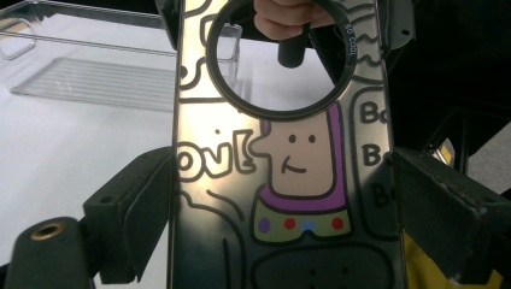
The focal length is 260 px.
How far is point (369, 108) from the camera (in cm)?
8.4
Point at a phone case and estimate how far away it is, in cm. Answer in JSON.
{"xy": [285, 212], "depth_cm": 7.8}
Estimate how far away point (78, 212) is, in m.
0.197
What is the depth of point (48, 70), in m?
0.329
